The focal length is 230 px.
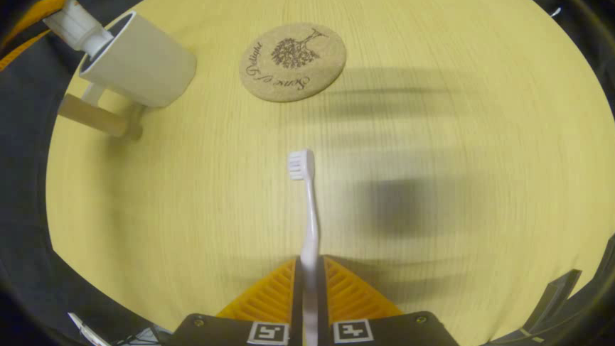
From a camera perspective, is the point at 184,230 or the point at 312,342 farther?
the point at 184,230

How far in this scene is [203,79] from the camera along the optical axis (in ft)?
0.60

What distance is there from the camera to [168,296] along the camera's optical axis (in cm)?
15.5

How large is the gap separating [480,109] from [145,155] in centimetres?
28.5

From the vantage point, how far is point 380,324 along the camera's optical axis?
68 mm

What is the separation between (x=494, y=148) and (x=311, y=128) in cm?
13.2

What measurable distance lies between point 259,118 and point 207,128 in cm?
4.5

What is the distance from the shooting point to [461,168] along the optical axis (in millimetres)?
129

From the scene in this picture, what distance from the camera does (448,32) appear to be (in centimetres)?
14.6

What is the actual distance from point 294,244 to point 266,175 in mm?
54

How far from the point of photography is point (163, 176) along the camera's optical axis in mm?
173

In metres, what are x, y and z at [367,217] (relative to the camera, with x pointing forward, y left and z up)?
(0.136, -0.036, -0.030)

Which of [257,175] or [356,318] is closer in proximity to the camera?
[356,318]

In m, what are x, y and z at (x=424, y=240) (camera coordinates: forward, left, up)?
(0.126, -0.072, -0.046)

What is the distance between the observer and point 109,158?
0.658ft

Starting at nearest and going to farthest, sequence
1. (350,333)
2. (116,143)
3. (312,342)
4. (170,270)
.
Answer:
(350,333)
(312,342)
(170,270)
(116,143)

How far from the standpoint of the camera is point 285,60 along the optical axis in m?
0.16

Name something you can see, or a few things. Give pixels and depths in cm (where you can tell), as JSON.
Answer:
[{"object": "white cup", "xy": [140, 62], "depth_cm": 12.7}, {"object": "wood-coloured handle", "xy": [98, 117]}, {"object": "wooden table", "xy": [492, 155], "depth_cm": 12.5}, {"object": "white toothbrush", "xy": [312, 219], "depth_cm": 14.0}, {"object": "round cork coaster", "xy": [292, 60], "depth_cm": 16.2}]
